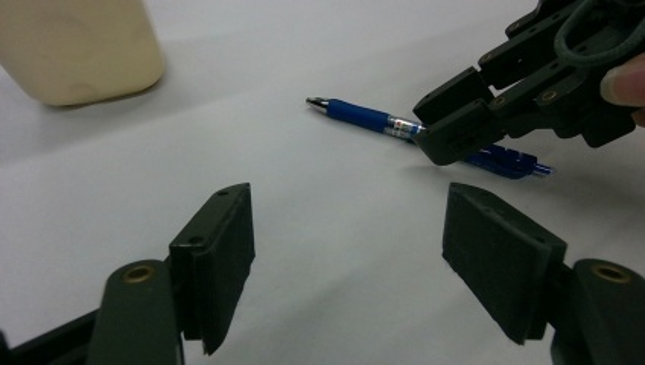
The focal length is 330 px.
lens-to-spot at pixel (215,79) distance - 24.5 centimetres.
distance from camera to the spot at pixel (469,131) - 16.2 centimetres.
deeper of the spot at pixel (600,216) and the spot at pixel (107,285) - The spot at pixel (600,216).
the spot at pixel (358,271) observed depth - 15.2 centimetres.
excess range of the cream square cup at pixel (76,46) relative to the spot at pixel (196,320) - 11.5 centimetres.
